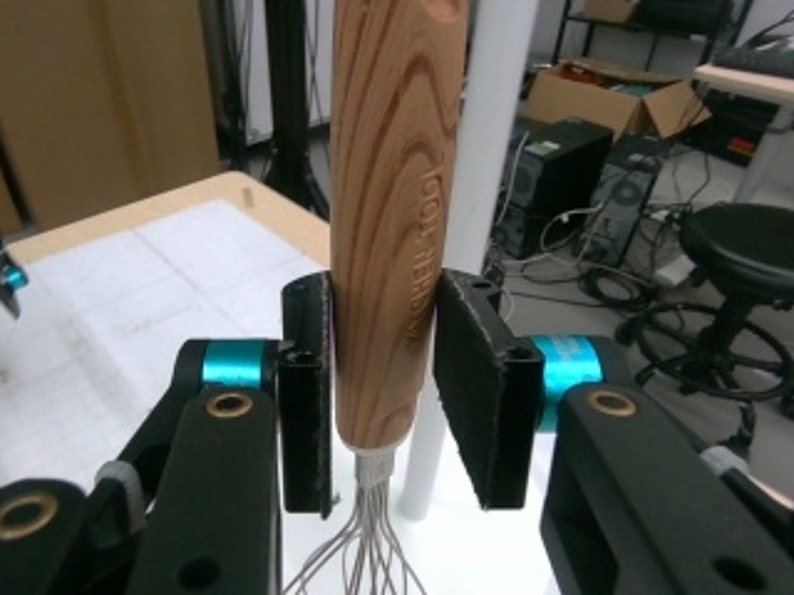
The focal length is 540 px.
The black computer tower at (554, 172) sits 1.622 meters from the camera.
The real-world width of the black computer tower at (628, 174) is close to 0.134 meters.
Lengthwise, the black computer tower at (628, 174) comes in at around 0.395 meters.
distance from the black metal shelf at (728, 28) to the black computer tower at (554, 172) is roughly 1.530 meters
